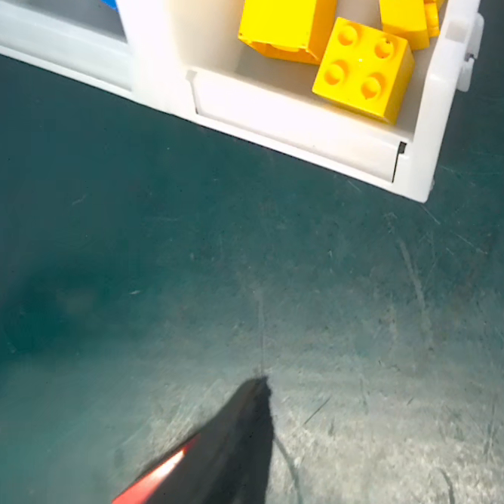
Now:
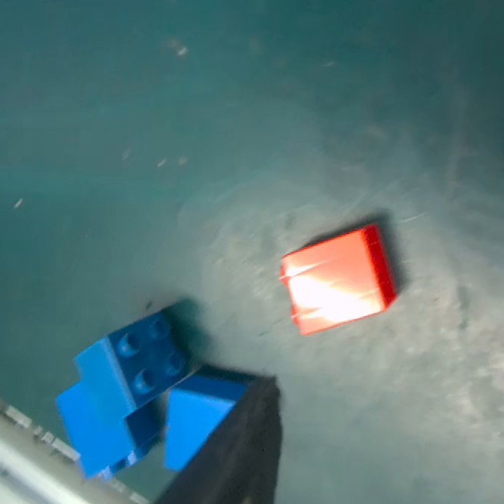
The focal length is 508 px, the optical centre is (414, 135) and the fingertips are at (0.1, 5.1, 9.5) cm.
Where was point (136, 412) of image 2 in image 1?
out of view
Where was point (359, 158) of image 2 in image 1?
[178, 372]
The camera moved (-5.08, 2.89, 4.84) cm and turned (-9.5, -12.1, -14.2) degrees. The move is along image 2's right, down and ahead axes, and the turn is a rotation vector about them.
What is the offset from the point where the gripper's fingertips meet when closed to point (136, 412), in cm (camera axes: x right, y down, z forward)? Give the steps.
In image 1: out of view, so can't triangulate
Depth ≈ 23.4 cm
Right of the camera ≈ -12.9 cm
Down from the camera ≈ 11.9 cm
From the fingertips = (right, down, depth) - fingertips = (-12.9, 11.9, 23.4) - (0.1, 5.1, 9.5) = (-13.0, 6.8, 13.9) cm
If I closed now, would that point be between the fingertips? no
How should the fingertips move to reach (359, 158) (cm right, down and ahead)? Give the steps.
In image 1: (178, 372)
Lens distortion: small
Without the rotation = (178, 372) rotated by (9.5, 12.1, 14.2) degrees = (272, 219)
Shift in x = 272 - 359 = -87 px
Pixels from centre = 272 - 414 = -142 px
Depth = (focal length * move right - pixels from centre * move ahead) / shift = (508 * (-5.08) - (-142) * 4.84) / (-87) = (-2580.64 - (-687.28)) / (-87) = -1893.36 / (-87) = 21.8 cm
Right of the camera = (x - centre x) * depth / focal length = (359 - 414) * 21.8 / 508 = -2.4 cm
Down from the camera = (y - centre y) * depth / focal length = (158 - 135) * 21.8 / 508 = 1.0 cm
From the fingertips = (right, down, depth) - fingertips = (-2.4, 1.0, 21.8) - (0.1, 5.1, 9.5) = (-2.5, -4.1, 12.3) cm
If I closed now, would that point be between the fingertips? no
